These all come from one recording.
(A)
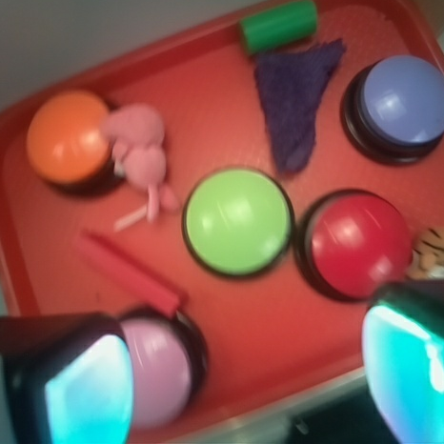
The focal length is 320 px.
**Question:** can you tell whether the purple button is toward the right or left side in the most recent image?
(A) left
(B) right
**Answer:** (B)

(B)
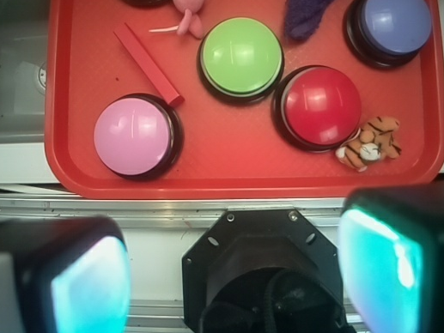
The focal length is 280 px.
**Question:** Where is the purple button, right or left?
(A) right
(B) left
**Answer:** (B)

